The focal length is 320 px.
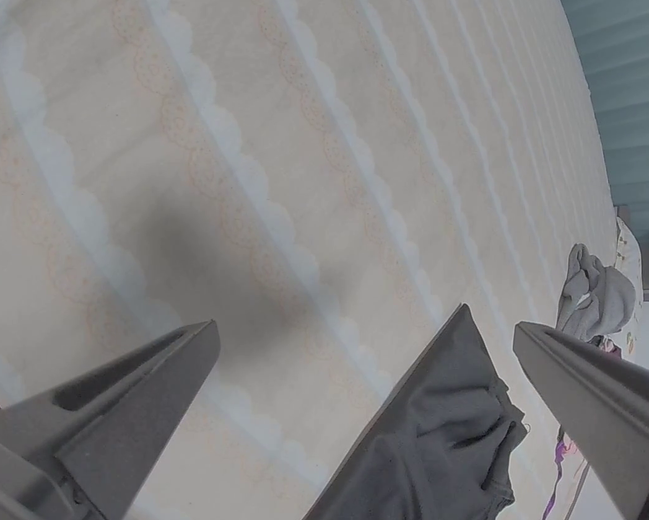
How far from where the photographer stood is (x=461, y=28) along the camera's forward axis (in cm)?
26.8

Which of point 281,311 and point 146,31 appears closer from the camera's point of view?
point 146,31

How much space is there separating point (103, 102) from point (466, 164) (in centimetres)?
28.8

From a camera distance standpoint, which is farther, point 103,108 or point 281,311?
point 281,311

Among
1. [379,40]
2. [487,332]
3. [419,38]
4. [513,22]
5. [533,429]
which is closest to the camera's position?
[379,40]

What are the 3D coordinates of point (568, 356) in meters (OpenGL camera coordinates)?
(0.057, -0.026, -0.065)

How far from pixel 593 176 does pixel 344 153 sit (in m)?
0.95

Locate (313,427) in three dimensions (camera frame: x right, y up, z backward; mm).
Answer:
(-9, -105, -199)

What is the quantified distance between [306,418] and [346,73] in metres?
0.22

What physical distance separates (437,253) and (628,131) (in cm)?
155.9

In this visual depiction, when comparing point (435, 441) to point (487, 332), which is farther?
point (487, 332)

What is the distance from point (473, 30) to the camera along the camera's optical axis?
11.22 inches

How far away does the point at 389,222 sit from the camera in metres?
0.22

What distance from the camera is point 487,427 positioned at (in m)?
0.30

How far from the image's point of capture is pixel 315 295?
19.3cm

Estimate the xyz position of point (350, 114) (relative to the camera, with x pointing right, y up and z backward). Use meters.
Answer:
(0.016, 0.095, -0.196)

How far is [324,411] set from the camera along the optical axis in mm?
203

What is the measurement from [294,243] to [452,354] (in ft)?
0.56

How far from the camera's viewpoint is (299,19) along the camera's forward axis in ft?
0.54

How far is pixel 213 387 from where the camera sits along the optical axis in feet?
0.53

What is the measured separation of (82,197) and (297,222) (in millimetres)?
108

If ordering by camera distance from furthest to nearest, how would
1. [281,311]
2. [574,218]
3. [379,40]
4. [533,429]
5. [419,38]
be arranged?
1. [574,218]
2. [533,429]
3. [419,38]
4. [379,40]
5. [281,311]

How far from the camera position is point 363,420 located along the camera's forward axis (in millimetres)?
223
